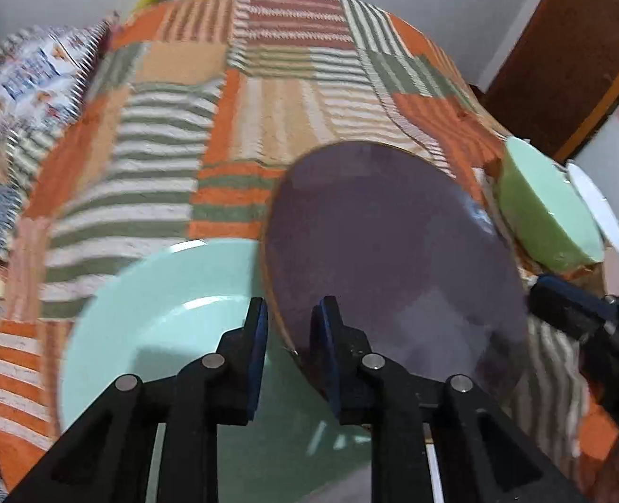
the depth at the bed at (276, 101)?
0.270 m.
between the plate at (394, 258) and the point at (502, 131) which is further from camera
The point at (502, 131).
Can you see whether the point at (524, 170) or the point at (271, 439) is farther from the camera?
The point at (524, 170).
